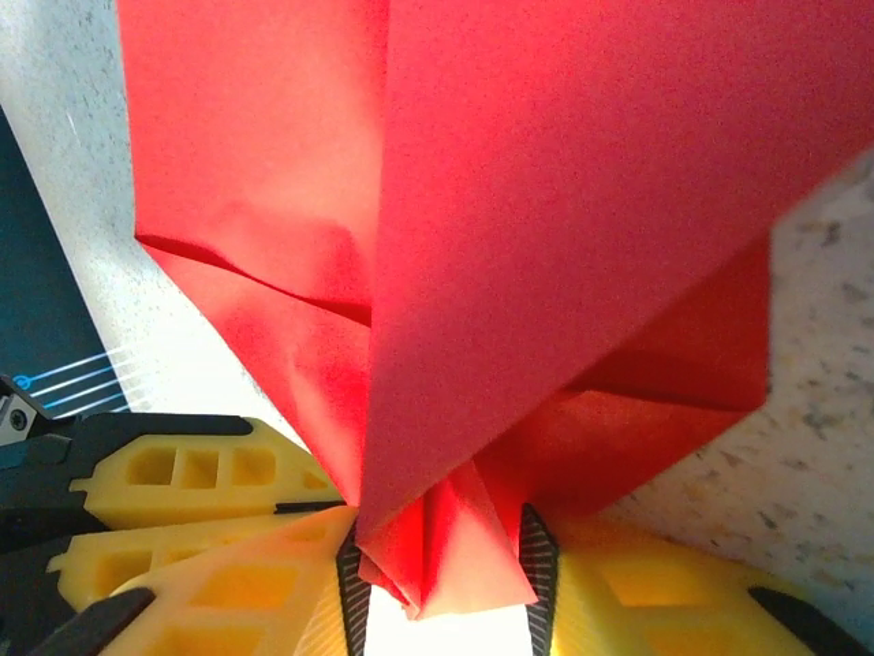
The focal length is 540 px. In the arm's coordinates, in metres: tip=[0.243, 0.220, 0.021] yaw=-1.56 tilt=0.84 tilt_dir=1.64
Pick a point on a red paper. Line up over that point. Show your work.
Red paper: pixel (544, 185)
Where the gripper would land: (447, 532)
Error right in the picture ≈ 0.011 m
Error up in the picture ≈ 0.060 m
Picture right, in the arm's axes = (cos(yaw), sin(yaw)) = (cos(-1.56), sin(-1.56)) = (0.011, -1.000)
Picture up, in the arm's axes = (-sin(yaw), cos(yaw)) = (1.000, 0.011)
Move = error right × picture right + error up × picture up = 0.011 × (0.011, -1.000) + 0.060 × (1.000, 0.011) = (0.060, -0.010) m
New position = tip + move = (0.243, 0.220) + (0.060, -0.010) = (0.303, 0.210) m
Length of the move = √(0.060² + (-0.010)²) = 0.061 m
Lined up before the move (within 0.02 m)? 0.061 ≥ 0.02, so no
